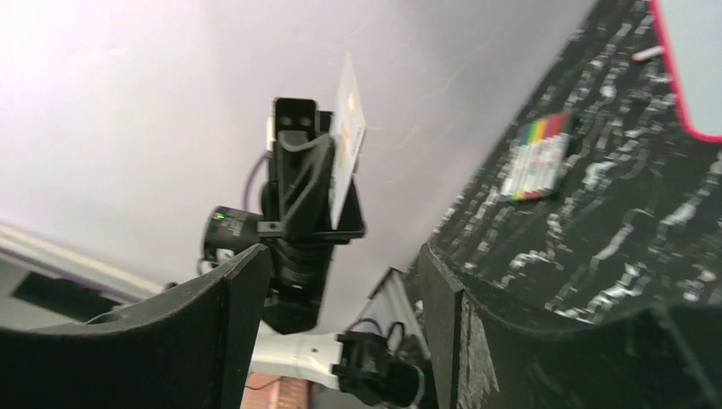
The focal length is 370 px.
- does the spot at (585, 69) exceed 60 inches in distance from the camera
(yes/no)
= No
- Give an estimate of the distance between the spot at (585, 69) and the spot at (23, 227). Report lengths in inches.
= 41.7
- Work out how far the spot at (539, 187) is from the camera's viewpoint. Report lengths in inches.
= 21.0
